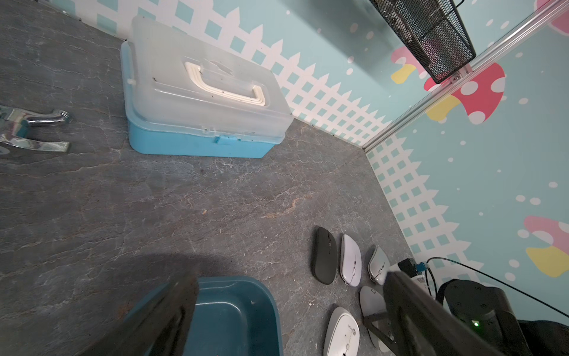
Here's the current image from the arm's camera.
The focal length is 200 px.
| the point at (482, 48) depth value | 669 mm |
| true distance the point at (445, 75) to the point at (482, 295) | 462 mm |
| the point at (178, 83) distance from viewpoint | 254 mm |
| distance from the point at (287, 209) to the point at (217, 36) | 407 mm |
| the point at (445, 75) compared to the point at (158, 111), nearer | the point at (158, 111) |
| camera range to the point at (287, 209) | 438 mm |
